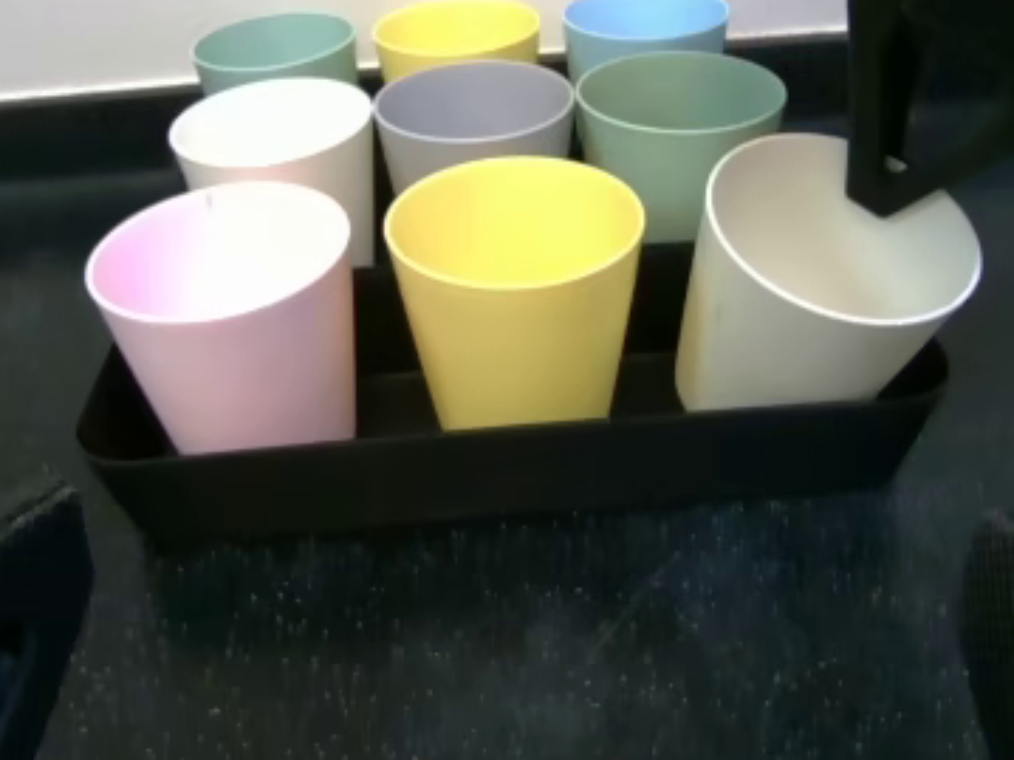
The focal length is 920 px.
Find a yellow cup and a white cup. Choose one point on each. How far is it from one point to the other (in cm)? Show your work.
Yellow cup: at (515, 227), depth ~ 31.2 cm
White cup: at (797, 238), depth ~ 29.1 cm
Gap in the image plane ~ 8.9 cm
Depth gap = 31.2 - 29.1 = 2.1 cm
Straight-line distance = sqrt(gap in the image plane**2 + depth gap**2) = sqrt(8.9**2 + 2.1**2) = 9.1 cm
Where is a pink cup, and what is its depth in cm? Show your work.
Pixel: (221, 266)
Edges: (211, 187), (235, 446)
Apparent size = sqrt((235 - 211)**2 + (446 - 187)**2) = 260 px
True size ~ 8.4 cm
Distance from the camera = focal length * true size / apparent size = 920 * 8.4 / 260 = 29.7 cm
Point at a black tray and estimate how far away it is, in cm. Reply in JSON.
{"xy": [648, 456], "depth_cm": 27.4}
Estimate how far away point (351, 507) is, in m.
0.281
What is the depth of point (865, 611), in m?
0.253
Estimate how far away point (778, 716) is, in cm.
23.0
